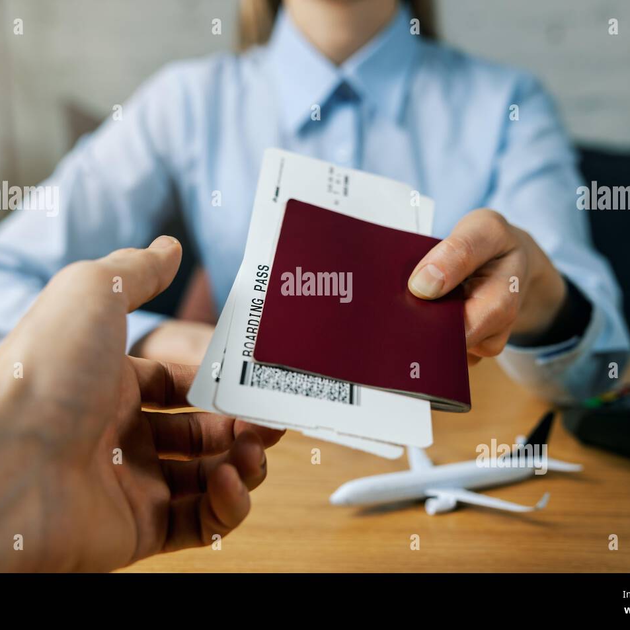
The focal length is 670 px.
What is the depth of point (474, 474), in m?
0.483
